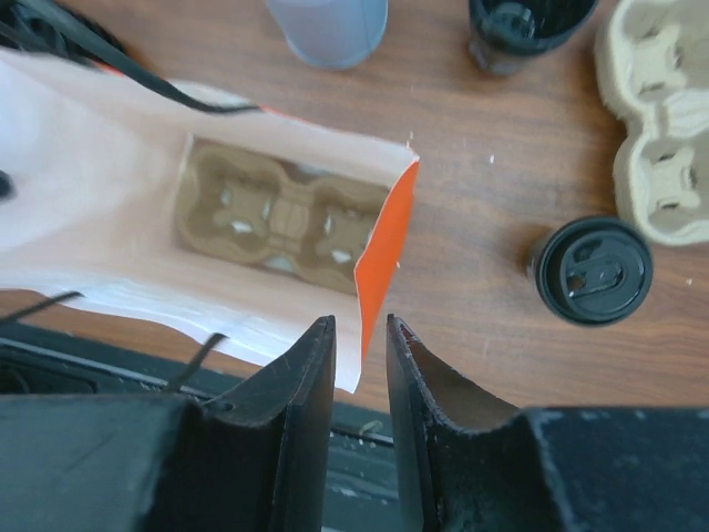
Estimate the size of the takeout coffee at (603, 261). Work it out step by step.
True size ≈ 8.6 cm
Endpoints: (554, 311), (634, 231)
Size in pixels = √((634 - 554)² + (311 - 231)²) = 113 px
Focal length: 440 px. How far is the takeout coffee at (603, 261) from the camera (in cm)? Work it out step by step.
Distance = focal length × true size / size in pixels = 440 × 8.6 / 113 = 33.5 cm
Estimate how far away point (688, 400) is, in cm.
44.7
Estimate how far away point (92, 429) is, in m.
0.033
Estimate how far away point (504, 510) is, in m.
0.042
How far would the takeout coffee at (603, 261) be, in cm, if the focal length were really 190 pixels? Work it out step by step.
Distance = focal length × true size / size in pixels = 190 × 8.6 / 113 = 14.5 cm
